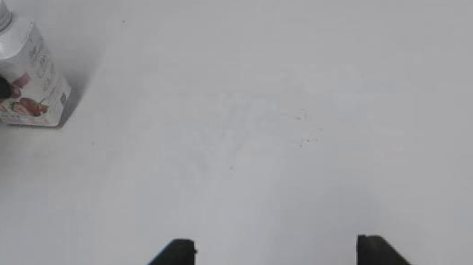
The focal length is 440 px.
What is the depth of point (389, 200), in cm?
41.0
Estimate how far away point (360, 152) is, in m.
0.444
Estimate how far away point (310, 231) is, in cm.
38.9
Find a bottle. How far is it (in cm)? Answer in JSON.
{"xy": [28, 73], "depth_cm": 38.6}
